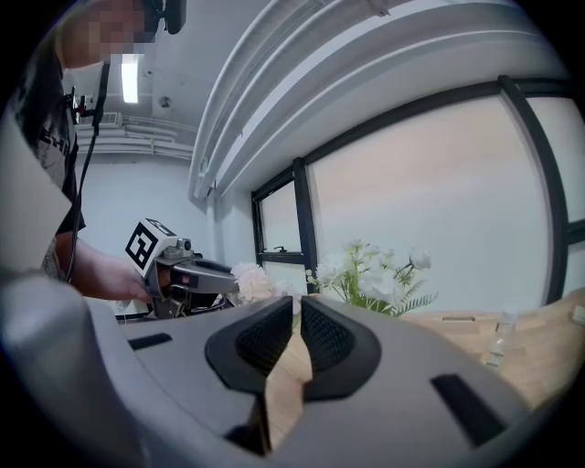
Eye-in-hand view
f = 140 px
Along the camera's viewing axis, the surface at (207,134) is 94 cm out.
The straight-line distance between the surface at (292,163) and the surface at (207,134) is 82 cm.
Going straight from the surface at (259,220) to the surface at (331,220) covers 110 cm.
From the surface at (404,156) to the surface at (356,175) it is 34 cm.
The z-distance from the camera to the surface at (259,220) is 185 cm.
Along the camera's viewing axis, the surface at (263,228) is 183 cm out.
